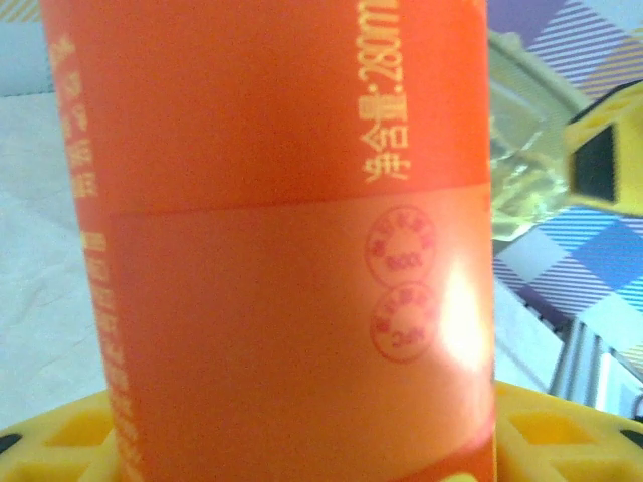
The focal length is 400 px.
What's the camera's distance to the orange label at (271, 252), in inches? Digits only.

1.8

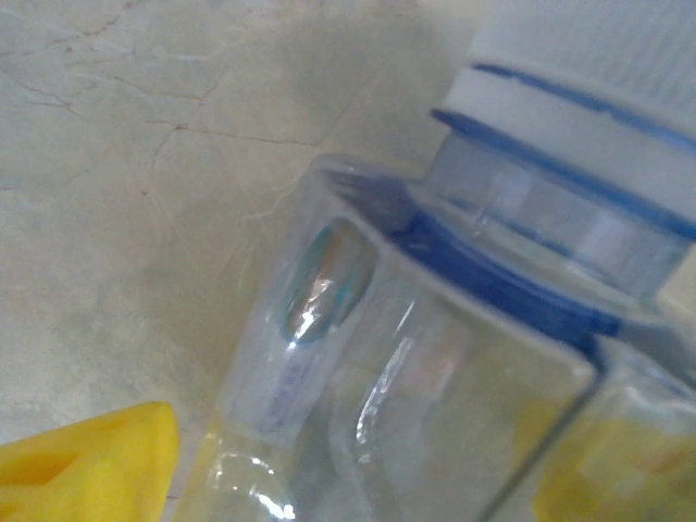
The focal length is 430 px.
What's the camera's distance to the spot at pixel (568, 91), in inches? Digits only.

2.6

